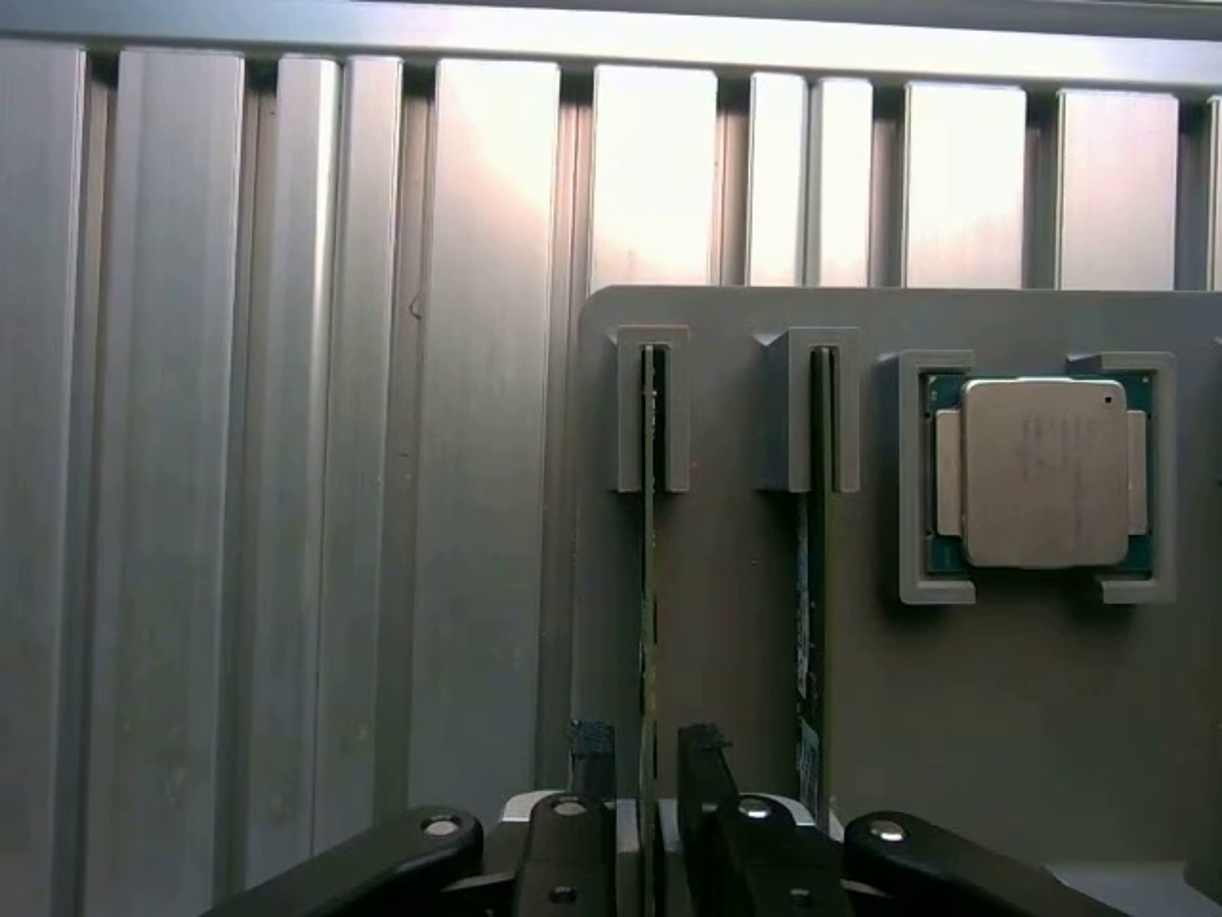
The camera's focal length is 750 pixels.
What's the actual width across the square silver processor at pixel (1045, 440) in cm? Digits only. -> 3.8
